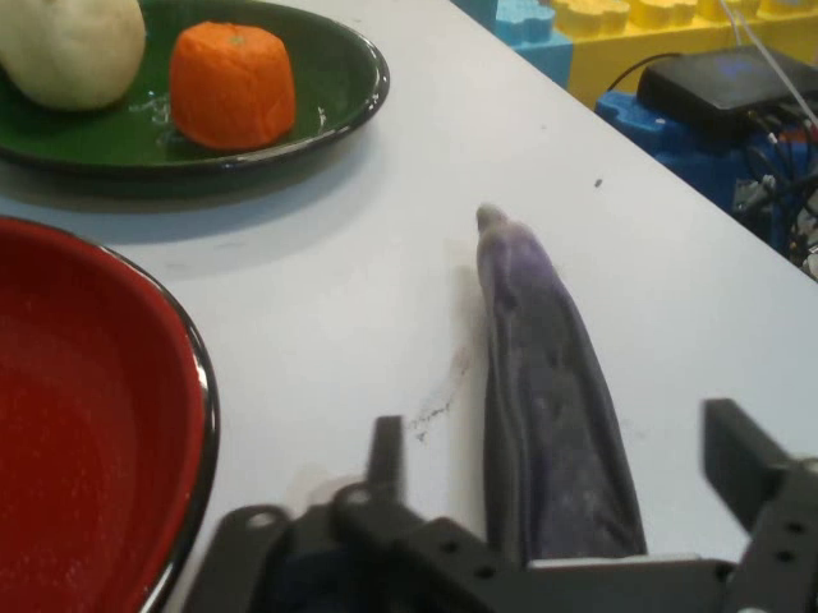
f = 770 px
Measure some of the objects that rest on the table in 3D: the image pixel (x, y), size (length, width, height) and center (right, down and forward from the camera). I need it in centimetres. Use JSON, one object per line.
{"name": "purple eggplant", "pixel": [559, 483], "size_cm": [16.8, 4.3, 2.7], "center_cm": [4.6, 1.4, 27.8]}

